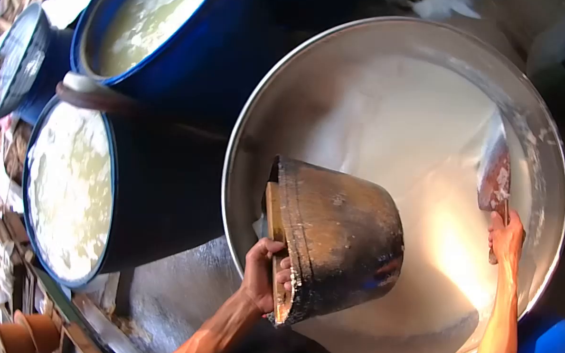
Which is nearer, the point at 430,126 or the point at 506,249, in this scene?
the point at 506,249

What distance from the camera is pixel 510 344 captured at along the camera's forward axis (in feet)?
1.03

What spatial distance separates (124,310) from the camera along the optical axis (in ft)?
5.08

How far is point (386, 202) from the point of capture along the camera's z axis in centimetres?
46.7

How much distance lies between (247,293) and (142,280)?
144.9 centimetres

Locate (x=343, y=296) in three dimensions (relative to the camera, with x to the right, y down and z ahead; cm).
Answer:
(8.9, 17.5, 39.3)

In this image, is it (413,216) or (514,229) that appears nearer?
(514,229)

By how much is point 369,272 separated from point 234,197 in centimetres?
35.0

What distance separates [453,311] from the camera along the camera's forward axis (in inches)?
24.29

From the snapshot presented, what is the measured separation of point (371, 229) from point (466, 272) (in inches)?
16.75

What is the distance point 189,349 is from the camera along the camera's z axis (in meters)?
0.36

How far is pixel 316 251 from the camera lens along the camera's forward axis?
15.07 inches

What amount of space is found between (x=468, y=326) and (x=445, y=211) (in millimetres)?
315

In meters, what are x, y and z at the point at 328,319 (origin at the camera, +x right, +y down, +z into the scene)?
(0.117, 0.378, 0.696)

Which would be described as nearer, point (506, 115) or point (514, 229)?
point (514, 229)

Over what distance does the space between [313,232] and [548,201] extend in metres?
0.63

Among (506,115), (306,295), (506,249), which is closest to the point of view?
(306,295)

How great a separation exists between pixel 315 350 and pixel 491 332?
0.33m

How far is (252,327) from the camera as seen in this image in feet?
1.39

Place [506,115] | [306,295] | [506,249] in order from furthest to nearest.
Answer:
[506,115], [506,249], [306,295]

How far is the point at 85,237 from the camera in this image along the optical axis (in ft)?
1.98

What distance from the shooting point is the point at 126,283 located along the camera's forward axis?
155.3cm

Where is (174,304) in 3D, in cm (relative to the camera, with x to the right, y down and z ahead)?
(-65.0, 72.2, 149.4)
